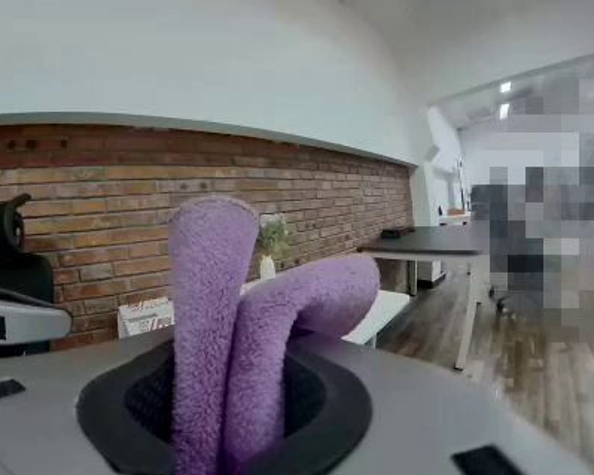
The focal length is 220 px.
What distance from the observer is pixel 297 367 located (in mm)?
72

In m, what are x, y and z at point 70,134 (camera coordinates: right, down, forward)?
(-0.750, -0.343, 0.460)

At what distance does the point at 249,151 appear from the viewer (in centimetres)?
101.5

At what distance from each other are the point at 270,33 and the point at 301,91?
373mm

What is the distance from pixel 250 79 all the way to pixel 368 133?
3.466 ft

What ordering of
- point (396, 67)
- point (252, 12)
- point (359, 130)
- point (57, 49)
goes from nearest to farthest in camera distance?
1. point (57, 49)
2. point (252, 12)
3. point (359, 130)
4. point (396, 67)

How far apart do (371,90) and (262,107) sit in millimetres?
1338

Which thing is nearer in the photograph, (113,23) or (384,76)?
(113,23)

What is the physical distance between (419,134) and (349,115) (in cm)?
154.4

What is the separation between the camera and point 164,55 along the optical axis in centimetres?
56.2

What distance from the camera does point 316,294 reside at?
0.09 metres

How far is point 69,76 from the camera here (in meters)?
0.34

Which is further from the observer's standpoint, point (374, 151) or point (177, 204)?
point (374, 151)

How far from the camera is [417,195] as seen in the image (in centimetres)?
263.3

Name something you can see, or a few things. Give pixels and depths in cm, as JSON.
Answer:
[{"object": "cloth", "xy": [210, 338], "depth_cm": 6.4}]

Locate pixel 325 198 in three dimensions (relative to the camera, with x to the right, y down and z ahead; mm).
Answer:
(181, -239, 1432)

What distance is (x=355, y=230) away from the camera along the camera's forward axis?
168.8 centimetres

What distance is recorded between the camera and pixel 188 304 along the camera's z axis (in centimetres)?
6.7
